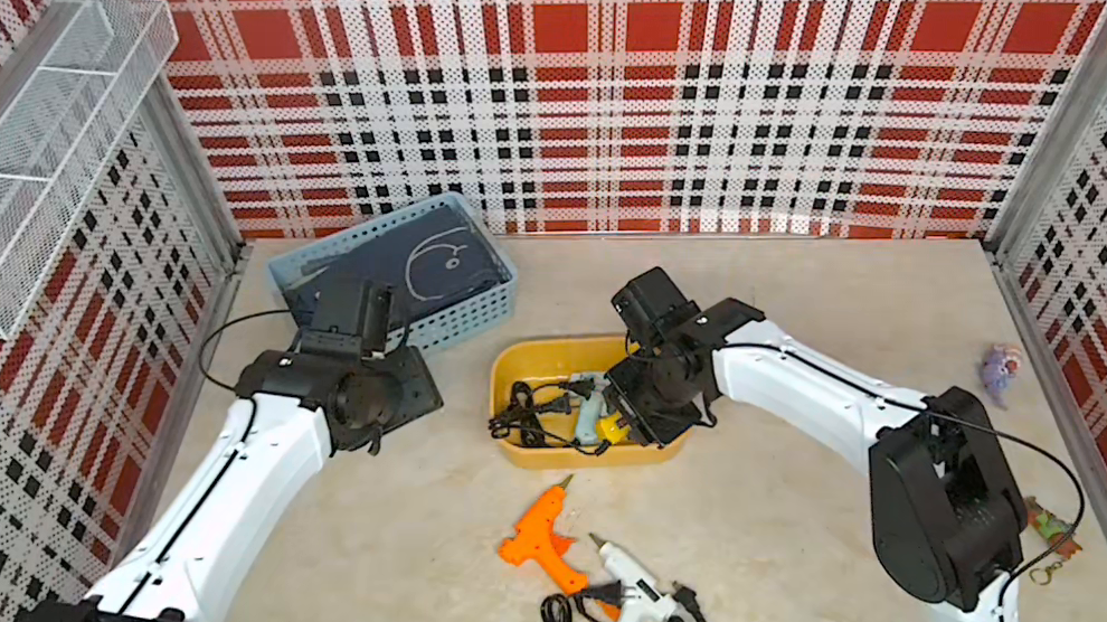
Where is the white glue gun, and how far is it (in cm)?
(644, 600), 87.0 cm
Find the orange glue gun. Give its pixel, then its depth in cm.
(535, 538), 92.6 cm
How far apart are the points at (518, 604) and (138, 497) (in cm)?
51.2
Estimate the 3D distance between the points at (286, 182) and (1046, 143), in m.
1.077
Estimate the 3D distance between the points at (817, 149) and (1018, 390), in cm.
42.4
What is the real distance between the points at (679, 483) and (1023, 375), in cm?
48.4
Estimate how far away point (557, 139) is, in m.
1.161
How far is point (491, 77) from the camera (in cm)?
107.5
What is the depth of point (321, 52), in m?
1.032
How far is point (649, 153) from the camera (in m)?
1.185
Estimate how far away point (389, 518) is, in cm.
95.2
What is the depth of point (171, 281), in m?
1.134
